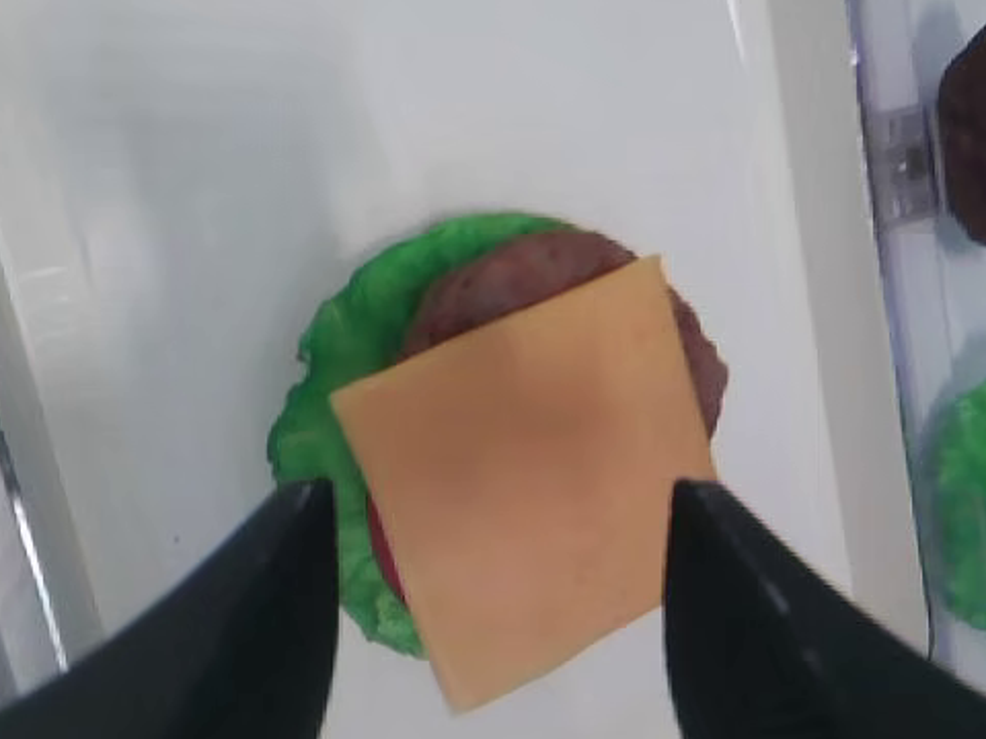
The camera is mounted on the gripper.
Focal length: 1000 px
the cheese near column 526, row 475 forward separation from the fingertips along the gripper's axis: 94 mm.
the cheese near column 526, row 475 lateral position vs fingertips: Right: 7 mm.
forward reach from the jaw tips to the grainy patty near column 547, row 284: 126 mm.
L/R of the grainy patty near column 547, row 284 w.r.t. gripper: Right.
